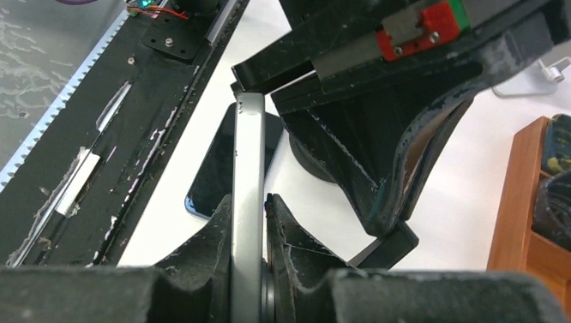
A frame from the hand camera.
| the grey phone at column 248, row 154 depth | 9.3 cm |
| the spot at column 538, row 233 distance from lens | 40.5 cm |
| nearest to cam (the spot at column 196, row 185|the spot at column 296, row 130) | the spot at column 296, row 130 |
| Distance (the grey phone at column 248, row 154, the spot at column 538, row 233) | 42.1 cm |
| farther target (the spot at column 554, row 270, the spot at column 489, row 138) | the spot at column 489, row 138 |
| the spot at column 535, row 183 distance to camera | 43.3 cm |
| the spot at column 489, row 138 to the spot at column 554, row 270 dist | 17.5 cm |
